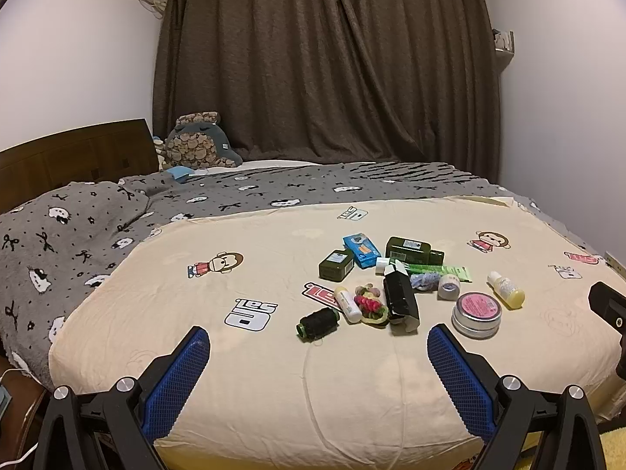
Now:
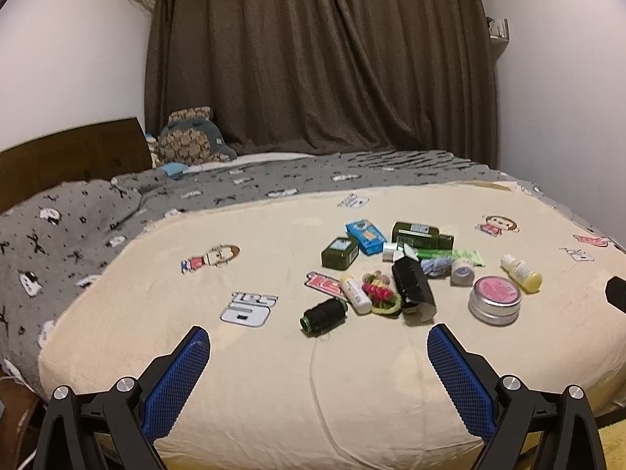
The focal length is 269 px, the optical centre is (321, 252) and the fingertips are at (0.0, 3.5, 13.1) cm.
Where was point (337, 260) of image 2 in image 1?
[333, 272]
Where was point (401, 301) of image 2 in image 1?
[389, 313]
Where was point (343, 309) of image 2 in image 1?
[335, 318]
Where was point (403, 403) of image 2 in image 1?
[385, 404]
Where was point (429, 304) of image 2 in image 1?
[413, 317]
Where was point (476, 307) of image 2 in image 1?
[458, 321]
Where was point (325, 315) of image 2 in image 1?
[319, 323]
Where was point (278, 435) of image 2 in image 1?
[274, 428]
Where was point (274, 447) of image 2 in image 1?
[270, 438]
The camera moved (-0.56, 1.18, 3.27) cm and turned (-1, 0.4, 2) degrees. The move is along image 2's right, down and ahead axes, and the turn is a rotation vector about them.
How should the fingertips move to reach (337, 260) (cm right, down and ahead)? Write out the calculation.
In image 1: (333, 272)
Lens distortion: small
With the camera's turn undone = (333, 272) rotated by (1, -0.4, -2) degrees = (332, 267)
Shift in y = 267 - 260 = 7 px, too small to triangulate
Depth by eye ≈ 38.8 cm
Right of the camera = (x - centre x) × depth / focal length = (337 - 321) × 38.8 / 269 = 2.3 cm
Down from the camera = (y - centre y) × depth / focal length = (260 - 252) × 38.8 / 269 = 1.2 cm
Offset = (right, down, depth) - fingertips = (2.3, 1.2, 38.8) - (0.0, 3.5, 13.1) = (2.3, -2.3, 25.7) cm
Would closing now pinch that exact spot? no
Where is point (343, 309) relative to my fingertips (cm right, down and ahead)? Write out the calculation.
In image 1: (335, 318)
Lens distortion: small
With the camera's turn undone = (335, 318) rotated by (1, -0.4, -2) degrees = (335, 313)
Shift in x = 335 - 343 = -8 px, too small to triangulate
Depth by eye ≈ 29.1 cm
Right of the camera ≈ 2.5 cm
Down from the camera ≈ 6.3 cm
Offset = (right, down, depth) - fingertips = (2.5, 6.3, 29.1) - (0.0, 3.5, 13.1) = (2.5, 2.8, 16.0) cm
Would closing now pinch that exact spot? no
